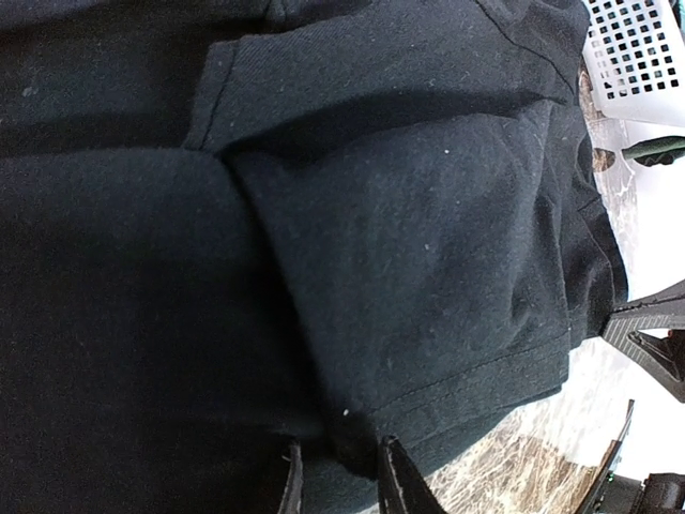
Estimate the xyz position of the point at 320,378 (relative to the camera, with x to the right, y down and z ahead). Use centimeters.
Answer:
(-0.3, 2.8, 8.2)

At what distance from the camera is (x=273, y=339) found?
86 mm

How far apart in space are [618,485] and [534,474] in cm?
32.7

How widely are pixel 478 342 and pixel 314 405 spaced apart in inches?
2.11

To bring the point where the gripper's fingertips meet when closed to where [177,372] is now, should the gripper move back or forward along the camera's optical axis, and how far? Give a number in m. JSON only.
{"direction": "back", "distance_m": 0.018}

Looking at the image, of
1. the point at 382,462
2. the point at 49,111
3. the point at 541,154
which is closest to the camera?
the point at 49,111

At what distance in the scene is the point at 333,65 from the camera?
0.266 feet

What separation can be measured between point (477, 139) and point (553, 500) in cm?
33.3

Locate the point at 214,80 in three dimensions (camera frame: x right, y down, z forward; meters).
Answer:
(-0.023, -0.034, 0.063)

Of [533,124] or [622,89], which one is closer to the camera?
[533,124]

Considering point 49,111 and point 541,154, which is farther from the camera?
point 541,154

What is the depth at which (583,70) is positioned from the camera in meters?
0.27

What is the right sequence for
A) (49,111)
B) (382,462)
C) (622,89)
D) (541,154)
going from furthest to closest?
(622,89) → (541,154) → (382,462) → (49,111)

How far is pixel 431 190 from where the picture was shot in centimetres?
8.7

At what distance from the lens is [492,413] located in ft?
0.40

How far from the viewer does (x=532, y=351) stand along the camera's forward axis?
0.12 m

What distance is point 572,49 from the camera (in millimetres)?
180

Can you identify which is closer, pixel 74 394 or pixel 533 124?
pixel 74 394

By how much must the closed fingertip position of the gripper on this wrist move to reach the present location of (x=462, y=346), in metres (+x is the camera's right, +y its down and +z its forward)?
(0.037, -0.028, 0.012)

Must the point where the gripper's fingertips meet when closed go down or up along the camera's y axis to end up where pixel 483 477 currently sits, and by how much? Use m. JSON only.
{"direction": "down", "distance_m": 0.060}

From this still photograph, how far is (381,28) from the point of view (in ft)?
0.28

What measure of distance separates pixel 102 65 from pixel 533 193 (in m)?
0.14

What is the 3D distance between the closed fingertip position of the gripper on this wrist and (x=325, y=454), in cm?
0.5

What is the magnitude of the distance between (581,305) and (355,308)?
14.3 cm

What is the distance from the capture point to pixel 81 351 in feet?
0.21

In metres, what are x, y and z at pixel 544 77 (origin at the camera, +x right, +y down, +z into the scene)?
(0.119, -0.102, 0.166)

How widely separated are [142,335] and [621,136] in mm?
524
